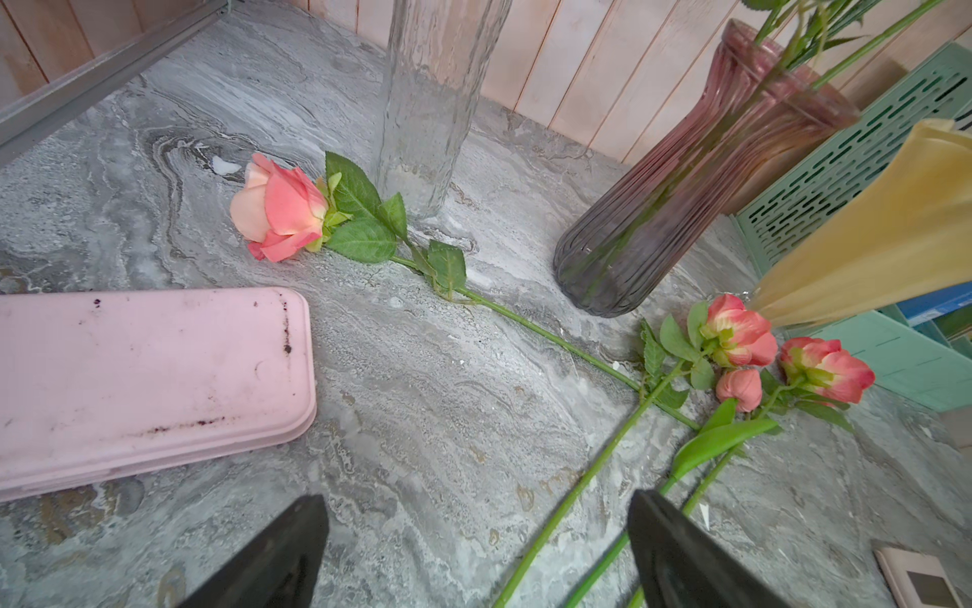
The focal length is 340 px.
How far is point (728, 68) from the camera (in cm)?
20.6
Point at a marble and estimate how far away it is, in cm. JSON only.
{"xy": [463, 423], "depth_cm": 24.7}
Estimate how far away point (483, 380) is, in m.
0.27
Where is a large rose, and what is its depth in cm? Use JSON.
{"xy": [278, 207], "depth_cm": 23.0}
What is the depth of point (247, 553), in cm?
7.2
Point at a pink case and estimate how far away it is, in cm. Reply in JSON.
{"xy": [147, 381], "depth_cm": 17.0}
